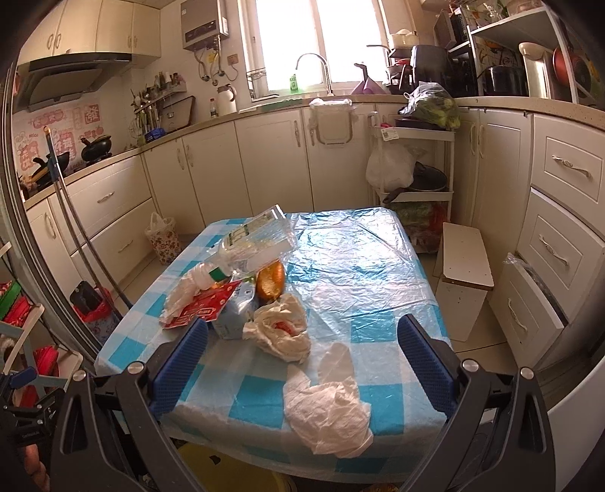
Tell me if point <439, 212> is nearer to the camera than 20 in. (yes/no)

No.

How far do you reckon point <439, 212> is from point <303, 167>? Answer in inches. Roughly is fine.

28

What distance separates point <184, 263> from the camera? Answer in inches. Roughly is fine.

18

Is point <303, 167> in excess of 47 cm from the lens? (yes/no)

Yes.

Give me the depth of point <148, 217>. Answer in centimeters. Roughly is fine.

131

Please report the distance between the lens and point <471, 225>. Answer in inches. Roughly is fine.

31

